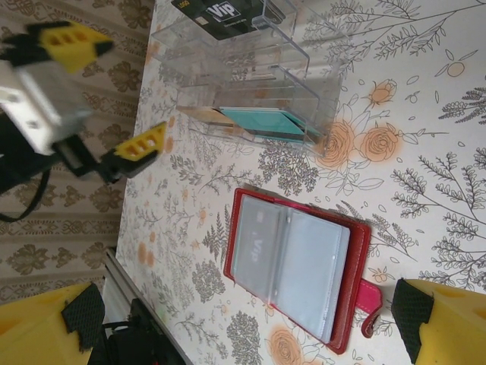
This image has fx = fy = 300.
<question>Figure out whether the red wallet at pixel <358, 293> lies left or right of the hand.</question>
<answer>right</answer>
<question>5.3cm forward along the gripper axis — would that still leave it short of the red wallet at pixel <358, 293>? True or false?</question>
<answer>True.</answer>
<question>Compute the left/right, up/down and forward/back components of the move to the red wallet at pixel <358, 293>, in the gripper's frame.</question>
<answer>8.5cm right, 9.8cm down and 9.6cm forward.</answer>
